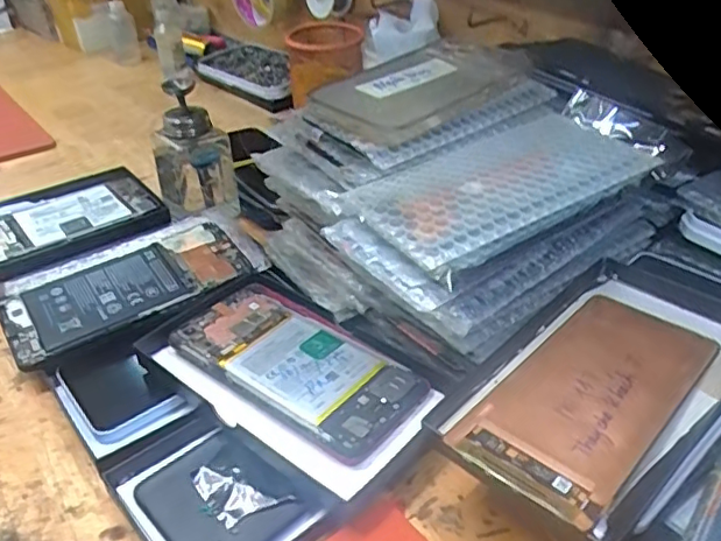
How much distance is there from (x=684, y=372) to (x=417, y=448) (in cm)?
14.1

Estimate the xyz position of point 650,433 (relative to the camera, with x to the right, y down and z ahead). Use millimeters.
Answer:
(133, 75, 298)

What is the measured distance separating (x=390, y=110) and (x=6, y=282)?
0.31 meters

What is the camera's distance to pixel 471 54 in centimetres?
44.6

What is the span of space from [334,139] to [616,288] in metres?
0.19

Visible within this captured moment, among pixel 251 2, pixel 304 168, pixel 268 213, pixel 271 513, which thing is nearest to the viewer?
pixel 271 513

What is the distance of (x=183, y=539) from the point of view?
0.33 meters

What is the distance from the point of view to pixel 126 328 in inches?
16.81

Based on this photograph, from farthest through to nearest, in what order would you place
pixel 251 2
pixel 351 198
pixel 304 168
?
1. pixel 251 2
2. pixel 304 168
3. pixel 351 198

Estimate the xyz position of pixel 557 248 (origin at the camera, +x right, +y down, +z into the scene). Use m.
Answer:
(0.111, -0.012, 0.367)

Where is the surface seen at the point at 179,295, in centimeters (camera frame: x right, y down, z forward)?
(-12.4, 1.7, 44.5)

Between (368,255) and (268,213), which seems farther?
(268,213)

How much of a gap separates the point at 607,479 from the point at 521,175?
168mm

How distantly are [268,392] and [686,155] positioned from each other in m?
0.28

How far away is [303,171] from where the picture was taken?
0.41 metres

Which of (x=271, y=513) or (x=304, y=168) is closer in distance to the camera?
(x=271, y=513)

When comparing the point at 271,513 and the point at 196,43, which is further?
the point at 196,43

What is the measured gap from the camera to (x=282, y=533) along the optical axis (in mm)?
321

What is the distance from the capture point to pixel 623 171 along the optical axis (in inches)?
14.53

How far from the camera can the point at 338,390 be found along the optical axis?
1.219ft

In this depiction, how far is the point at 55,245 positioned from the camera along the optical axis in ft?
1.67

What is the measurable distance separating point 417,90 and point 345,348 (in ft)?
0.55

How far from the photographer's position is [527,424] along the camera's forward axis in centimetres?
30.0
